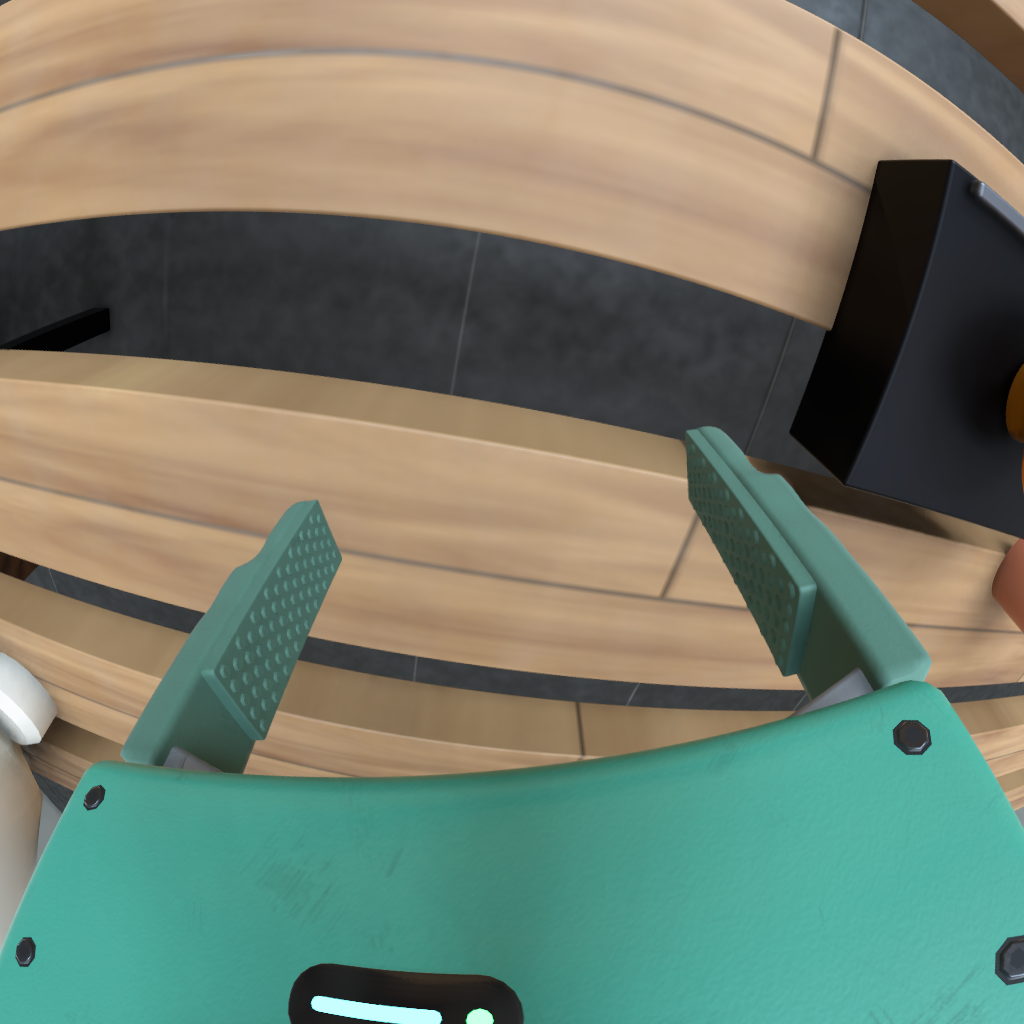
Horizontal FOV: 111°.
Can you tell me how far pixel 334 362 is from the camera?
901 mm

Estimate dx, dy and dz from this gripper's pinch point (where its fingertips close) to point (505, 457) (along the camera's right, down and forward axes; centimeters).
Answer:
(0.0, -1.8, 6.6)

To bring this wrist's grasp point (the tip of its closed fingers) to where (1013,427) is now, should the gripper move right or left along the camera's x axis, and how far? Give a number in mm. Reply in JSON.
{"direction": "right", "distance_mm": 207}

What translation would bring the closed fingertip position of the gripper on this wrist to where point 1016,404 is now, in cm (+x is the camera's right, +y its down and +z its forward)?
(20.2, -3.9, -1.0)

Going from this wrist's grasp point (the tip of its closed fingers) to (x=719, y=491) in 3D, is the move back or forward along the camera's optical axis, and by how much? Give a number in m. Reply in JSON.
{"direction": "back", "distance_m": 0.035}

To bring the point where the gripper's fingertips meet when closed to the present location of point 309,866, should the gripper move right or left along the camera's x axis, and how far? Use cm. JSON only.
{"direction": "left", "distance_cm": 1.6}

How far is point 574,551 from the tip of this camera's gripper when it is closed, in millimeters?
98

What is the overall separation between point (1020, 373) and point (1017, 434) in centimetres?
2.6

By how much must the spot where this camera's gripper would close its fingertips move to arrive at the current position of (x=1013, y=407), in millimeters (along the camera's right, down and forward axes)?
(202, -38, -8)

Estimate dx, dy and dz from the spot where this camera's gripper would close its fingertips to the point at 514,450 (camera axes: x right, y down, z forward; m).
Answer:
(0.004, -0.021, 0.065)

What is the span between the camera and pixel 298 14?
11.7cm

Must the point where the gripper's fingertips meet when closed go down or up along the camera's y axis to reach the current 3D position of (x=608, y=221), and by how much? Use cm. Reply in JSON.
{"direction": "up", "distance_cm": 9.9}

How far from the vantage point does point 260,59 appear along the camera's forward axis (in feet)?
0.412

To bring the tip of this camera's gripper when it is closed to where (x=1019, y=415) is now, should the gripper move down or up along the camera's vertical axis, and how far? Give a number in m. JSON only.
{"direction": "up", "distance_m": 0.035}

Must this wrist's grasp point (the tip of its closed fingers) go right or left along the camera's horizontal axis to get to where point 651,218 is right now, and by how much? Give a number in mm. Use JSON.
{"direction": "right", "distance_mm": 53}

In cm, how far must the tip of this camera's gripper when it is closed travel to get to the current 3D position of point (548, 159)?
11.9

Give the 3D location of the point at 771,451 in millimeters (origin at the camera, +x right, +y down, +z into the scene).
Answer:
(536, -125, 993)

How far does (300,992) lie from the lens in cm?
2.7
